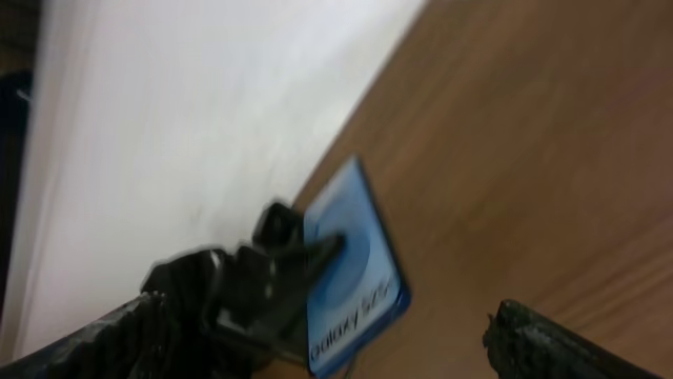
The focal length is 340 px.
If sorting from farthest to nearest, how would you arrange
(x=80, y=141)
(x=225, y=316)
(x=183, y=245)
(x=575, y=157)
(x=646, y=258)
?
(x=183, y=245), (x=80, y=141), (x=575, y=157), (x=646, y=258), (x=225, y=316)

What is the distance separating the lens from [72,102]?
0.37 meters

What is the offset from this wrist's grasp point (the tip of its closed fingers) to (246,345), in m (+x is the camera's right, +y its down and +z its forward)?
(-0.061, 0.077, 0.146)

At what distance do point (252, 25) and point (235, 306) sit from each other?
0.32 metres

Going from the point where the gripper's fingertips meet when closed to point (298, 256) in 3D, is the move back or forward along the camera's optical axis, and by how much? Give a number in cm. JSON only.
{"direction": "forward", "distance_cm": 15.0}

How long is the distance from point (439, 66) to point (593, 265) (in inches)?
11.79

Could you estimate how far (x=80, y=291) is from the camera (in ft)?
1.85

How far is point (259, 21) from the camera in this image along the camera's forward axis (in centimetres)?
40.1

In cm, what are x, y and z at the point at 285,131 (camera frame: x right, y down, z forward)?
(-7.5, -9.0, 53.8)

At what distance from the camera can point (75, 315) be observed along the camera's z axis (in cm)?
59.9

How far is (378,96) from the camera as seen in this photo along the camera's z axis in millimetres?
541

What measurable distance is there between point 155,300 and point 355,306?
115mm

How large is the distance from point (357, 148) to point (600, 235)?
34.1 cm

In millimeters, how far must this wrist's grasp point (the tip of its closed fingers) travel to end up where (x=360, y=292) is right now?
94

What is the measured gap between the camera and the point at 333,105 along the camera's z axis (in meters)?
0.55

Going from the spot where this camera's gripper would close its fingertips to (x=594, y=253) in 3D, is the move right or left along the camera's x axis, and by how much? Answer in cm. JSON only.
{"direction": "right", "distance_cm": 24.9}

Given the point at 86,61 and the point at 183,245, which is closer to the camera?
the point at 86,61

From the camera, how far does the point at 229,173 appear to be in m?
0.54

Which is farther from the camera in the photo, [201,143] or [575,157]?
[201,143]

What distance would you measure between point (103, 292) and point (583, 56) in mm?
771

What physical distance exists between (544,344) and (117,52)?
0.43 meters

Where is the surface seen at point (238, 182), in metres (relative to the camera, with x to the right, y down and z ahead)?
(-0.158, -0.010, 0.566)

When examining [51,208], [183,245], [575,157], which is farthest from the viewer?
[183,245]

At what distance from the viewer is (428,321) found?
1.434 feet

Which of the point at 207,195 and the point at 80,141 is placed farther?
the point at 207,195

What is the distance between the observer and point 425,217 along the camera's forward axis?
18.01 inches

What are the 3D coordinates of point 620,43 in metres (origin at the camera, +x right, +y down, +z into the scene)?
(0.277, -0.139, 0.326)
